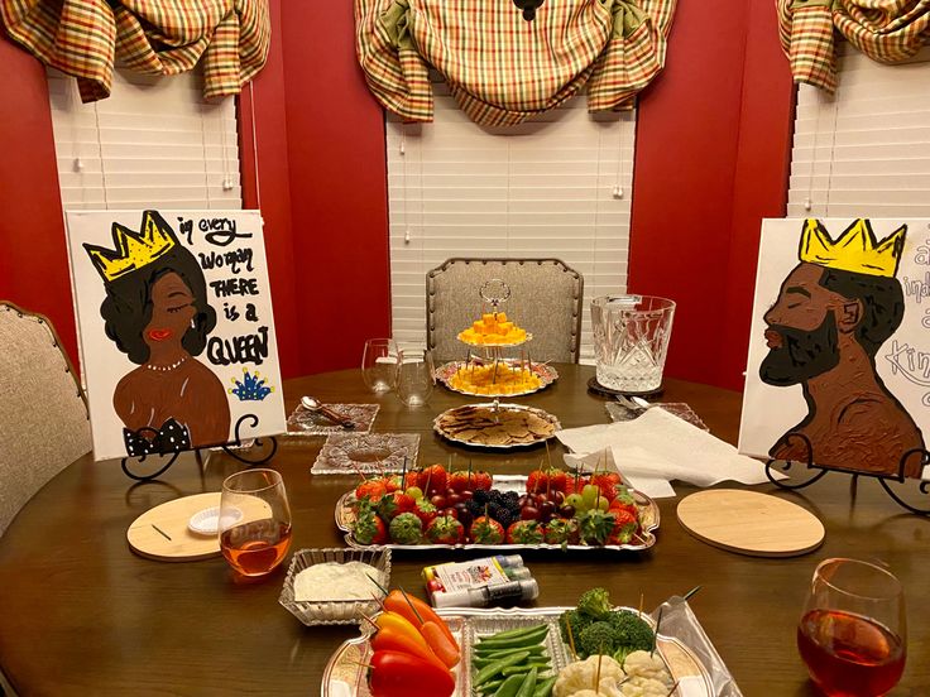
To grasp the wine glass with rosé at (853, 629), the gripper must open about 10 cm.
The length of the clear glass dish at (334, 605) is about 12 cm.
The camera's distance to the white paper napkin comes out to 154 cm.
